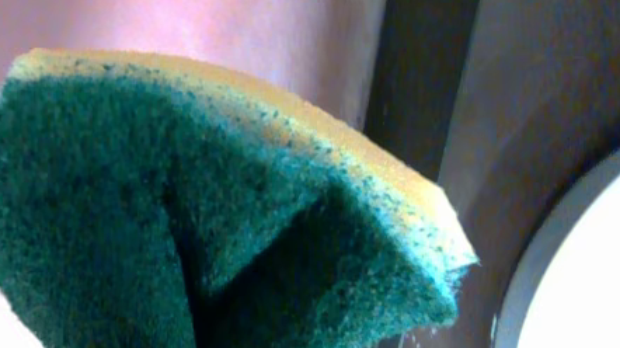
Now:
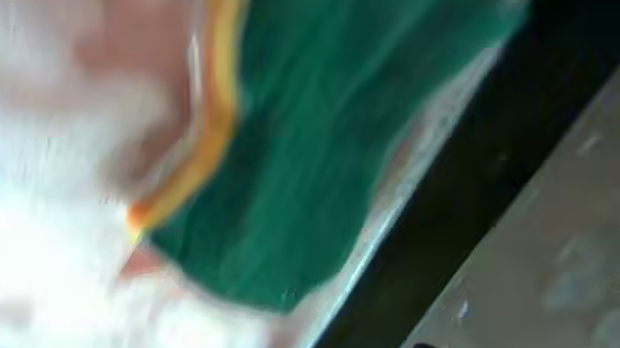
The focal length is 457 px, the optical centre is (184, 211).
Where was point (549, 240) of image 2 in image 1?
out of view
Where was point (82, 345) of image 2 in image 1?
out of view
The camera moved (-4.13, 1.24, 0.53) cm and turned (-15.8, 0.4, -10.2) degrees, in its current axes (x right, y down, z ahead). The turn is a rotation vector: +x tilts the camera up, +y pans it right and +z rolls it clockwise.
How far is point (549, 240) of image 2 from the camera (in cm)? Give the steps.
In image 1: out of view, so can't triangulate
Depth by eye ≈ 19.3 cm
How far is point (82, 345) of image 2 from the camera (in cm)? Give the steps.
In image 1: out of view, so can't triangulate
Depth by eye ≈ 19.7 cm
